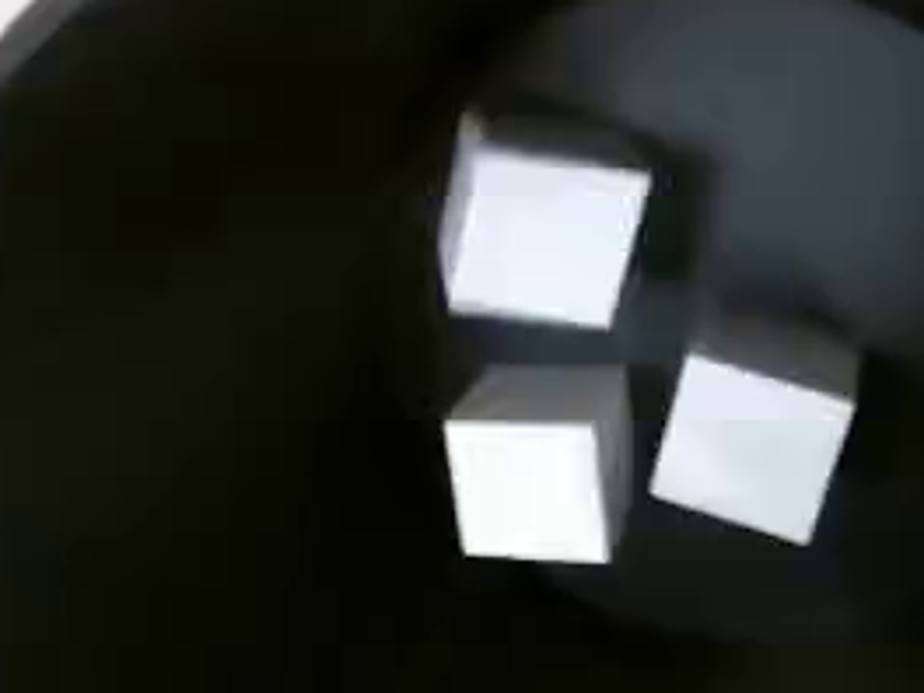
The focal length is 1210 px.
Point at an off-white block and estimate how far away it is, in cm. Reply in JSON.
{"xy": [547, 201], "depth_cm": 18.9}
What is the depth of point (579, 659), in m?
0.23
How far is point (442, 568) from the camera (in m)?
0.23
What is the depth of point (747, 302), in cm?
20.3
